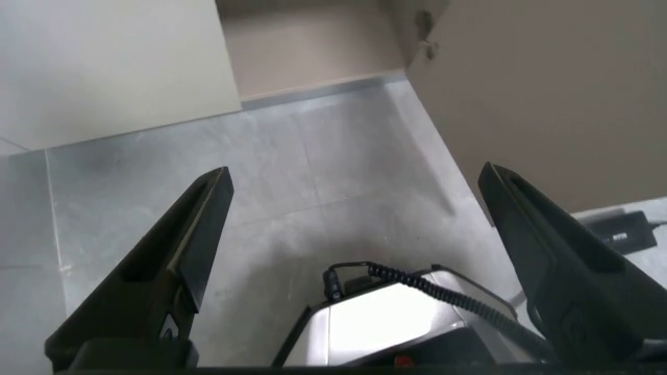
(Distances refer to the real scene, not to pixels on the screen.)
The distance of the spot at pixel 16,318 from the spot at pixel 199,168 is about 39.7 cm.
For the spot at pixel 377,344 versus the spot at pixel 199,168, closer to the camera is the spot at pixel 377,344.
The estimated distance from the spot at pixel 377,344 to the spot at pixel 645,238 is 81.3 cm.
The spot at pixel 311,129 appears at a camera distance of 82.8 cm.
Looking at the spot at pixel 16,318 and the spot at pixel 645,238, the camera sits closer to the spot at pixel 16,318.
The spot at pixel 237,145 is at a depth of 79.0 cm.
